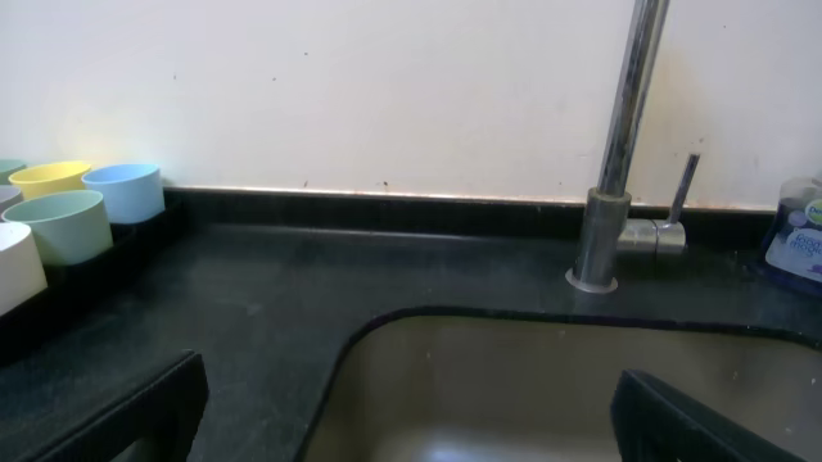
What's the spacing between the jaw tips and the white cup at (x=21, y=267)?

380 millimeters.

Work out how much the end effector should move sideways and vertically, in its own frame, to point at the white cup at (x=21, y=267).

Left by 307 millimeters; down by 101 millimeters.

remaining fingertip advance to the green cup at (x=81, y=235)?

263 millimeters.

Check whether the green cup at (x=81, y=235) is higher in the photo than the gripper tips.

Yes.

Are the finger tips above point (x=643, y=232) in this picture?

No.

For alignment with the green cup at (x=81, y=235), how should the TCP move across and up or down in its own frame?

Left by 307 millimeters; down by 106 millimeters.

